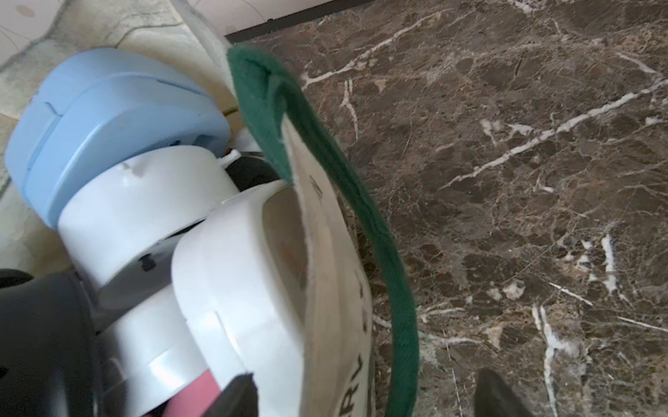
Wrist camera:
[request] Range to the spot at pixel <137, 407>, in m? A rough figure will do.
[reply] 0.16 m
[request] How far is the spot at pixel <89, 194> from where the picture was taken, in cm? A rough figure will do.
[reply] 17 cm
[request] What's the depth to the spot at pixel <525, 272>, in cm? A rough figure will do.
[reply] 27 cm
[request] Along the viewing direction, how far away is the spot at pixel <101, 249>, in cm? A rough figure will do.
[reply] 17 cm
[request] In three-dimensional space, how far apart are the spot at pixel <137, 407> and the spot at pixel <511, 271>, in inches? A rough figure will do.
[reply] 10 in
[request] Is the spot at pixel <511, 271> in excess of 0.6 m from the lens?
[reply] nope
